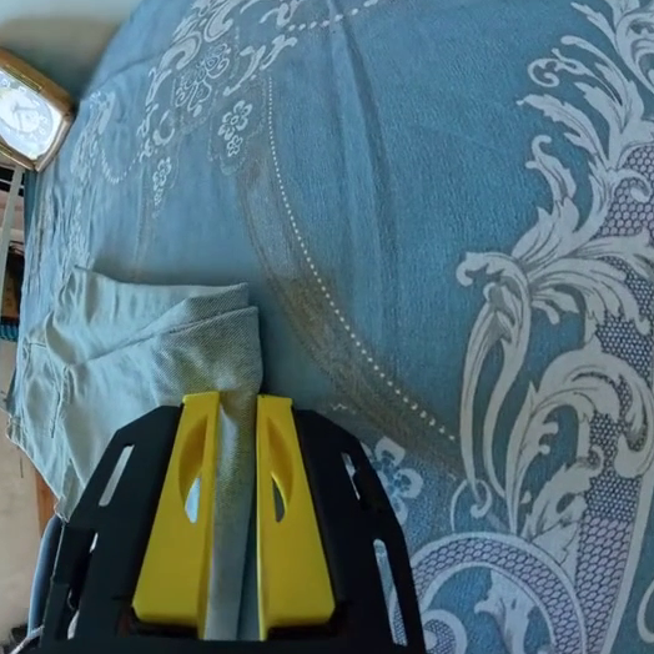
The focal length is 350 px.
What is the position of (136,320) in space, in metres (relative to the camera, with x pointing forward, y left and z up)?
(0.400, 0.236, 0.017)

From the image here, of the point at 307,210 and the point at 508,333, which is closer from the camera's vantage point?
the point at 508,333

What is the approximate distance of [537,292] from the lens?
0.188 meters

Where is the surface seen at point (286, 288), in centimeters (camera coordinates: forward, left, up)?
(30.0, 3.4, 3.3)

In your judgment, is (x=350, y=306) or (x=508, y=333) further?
(x=350, y=306)

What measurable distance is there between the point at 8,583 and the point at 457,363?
6122 millimetres

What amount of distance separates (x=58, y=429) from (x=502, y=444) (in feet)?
2.751

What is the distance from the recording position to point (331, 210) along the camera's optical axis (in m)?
0.285

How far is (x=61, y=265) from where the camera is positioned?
83.2 centimetres

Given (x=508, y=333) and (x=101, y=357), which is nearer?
(x=508, y=333)

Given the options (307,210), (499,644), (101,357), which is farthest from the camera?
(101,357)

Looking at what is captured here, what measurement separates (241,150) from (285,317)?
214 millimetres

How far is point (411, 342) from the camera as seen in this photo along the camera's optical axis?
22.7cm

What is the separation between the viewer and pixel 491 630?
0.146 m

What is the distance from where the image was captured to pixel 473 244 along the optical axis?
215 mm

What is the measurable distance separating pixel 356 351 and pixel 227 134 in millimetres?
319

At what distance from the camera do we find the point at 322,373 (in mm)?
263

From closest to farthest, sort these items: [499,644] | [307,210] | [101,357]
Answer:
[499,644] → [307,210] → [101,357]

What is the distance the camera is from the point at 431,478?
199 mm

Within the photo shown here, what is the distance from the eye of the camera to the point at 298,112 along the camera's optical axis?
32.6 cm

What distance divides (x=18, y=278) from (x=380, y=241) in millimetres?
4025

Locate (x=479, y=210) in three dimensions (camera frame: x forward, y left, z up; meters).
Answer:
(0.216, -0.098, 0.076)

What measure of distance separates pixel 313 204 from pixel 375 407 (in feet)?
0.572
